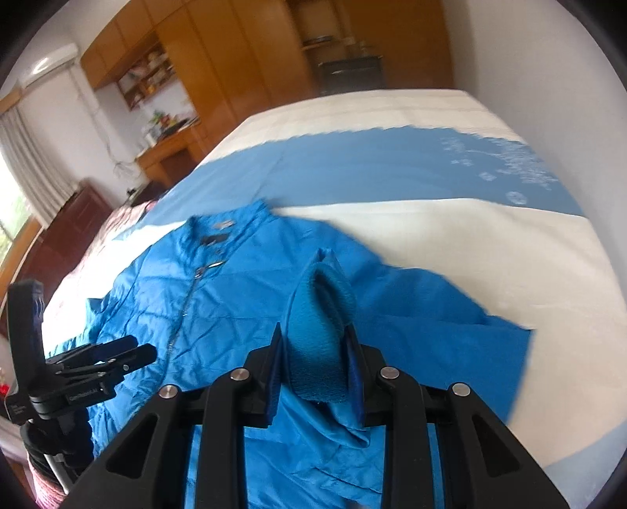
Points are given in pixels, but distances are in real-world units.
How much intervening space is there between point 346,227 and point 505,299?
0.20 m

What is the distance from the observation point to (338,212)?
31.4 cm

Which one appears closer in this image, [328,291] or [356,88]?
[328,291]

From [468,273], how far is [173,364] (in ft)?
1.10

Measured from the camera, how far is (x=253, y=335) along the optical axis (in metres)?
0.22

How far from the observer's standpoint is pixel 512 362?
0.422 feet

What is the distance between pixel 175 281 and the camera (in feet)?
1.00

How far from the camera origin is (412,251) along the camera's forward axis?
24.5cm

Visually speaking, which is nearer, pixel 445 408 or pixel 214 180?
pixel 445 408

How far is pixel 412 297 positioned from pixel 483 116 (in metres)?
0.64

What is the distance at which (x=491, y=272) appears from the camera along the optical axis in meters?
0.20

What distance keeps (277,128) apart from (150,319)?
62.4 centimetres

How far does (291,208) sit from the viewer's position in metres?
0.34

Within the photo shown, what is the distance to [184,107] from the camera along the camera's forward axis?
80.35 inches

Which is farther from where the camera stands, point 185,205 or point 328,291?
point 185,205

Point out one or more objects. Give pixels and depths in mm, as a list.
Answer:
- wooden wardrobe [234, 70]: 1358 mm

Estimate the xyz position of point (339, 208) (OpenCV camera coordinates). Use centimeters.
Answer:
(3.2, -7.6, 31.8)

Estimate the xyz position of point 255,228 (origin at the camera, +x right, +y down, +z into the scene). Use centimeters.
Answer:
(-7.9, -4.9, 30.7)
